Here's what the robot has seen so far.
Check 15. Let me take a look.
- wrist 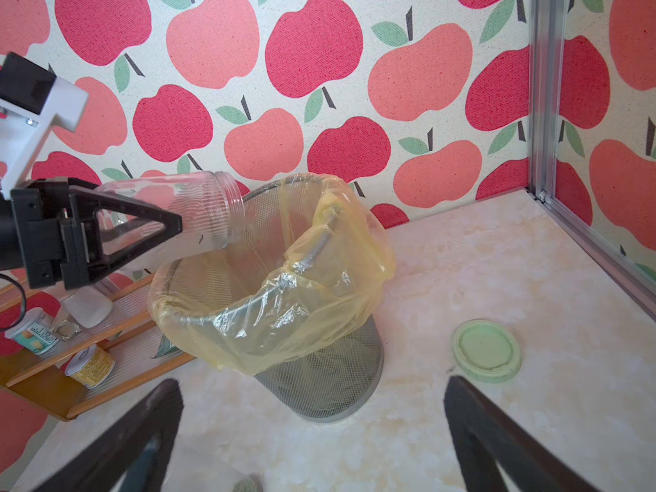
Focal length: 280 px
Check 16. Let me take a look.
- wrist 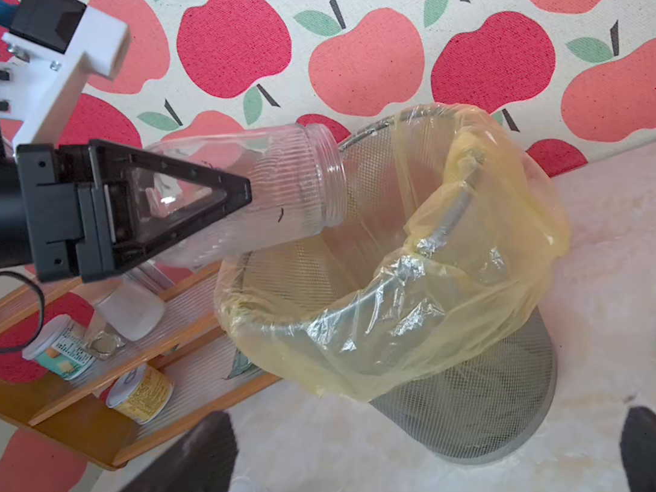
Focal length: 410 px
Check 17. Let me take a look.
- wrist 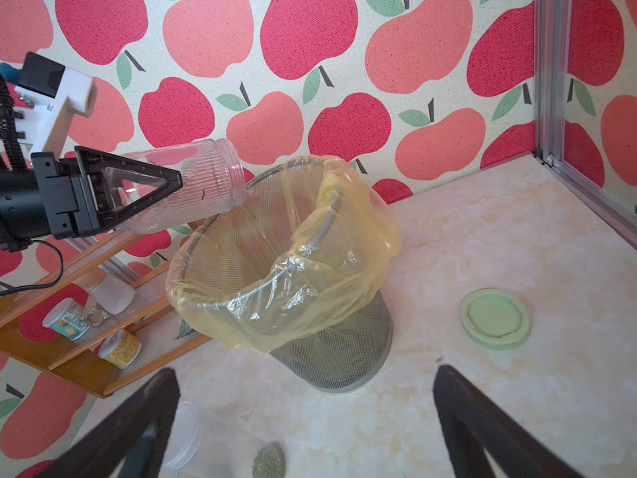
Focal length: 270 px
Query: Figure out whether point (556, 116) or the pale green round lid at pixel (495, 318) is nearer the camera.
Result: The pale green round lid at pixel (495, 318)
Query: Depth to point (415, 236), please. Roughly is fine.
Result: 22 in
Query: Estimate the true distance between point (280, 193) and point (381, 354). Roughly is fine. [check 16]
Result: 4 in
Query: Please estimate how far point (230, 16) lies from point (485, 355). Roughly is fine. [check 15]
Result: 26 in
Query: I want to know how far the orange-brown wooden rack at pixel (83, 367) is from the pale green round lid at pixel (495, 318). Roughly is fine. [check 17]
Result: 34 in
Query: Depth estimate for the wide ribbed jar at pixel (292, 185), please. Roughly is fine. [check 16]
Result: 11 in
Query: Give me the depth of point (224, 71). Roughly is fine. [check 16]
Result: 27 in
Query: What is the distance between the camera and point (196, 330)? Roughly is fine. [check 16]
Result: 24 in
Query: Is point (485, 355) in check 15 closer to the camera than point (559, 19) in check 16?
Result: Yes
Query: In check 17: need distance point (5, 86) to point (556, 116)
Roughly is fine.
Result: 32 in
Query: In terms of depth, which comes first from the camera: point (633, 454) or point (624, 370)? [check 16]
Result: Point (633, 454)
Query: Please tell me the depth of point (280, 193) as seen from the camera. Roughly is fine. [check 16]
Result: 11 in
